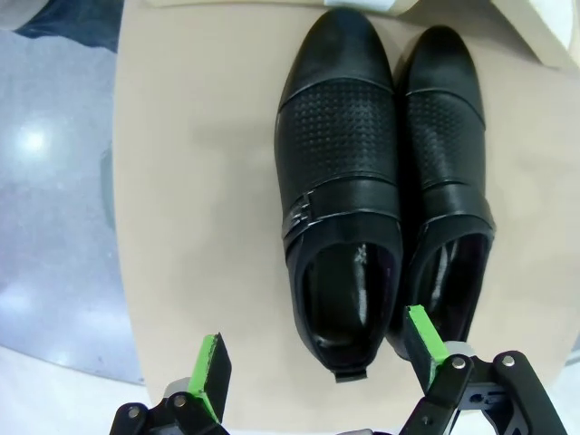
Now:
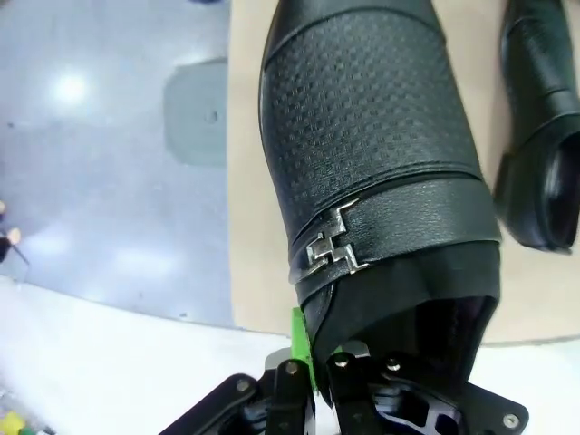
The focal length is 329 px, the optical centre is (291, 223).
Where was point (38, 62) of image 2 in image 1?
out of view
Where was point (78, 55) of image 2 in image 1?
[32, 118]
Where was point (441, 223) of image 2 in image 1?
moved
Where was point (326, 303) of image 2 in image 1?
on the gripper
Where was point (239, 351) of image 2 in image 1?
hidden
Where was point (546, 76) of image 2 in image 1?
[438, 164]
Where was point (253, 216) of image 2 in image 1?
[150, 319]
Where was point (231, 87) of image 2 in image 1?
[114, 198]
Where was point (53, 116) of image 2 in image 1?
[11, 179]
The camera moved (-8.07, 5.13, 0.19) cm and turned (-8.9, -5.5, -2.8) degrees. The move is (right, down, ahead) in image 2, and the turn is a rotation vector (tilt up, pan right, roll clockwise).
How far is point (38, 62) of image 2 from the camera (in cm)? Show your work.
In image 1: out of view, so can't triangulate
Depth ~ 112.8 cm
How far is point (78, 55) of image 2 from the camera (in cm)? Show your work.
In image 1: (32, 118)
Lens distortion: too large to triangulate
Depth ~ 111.7 cm
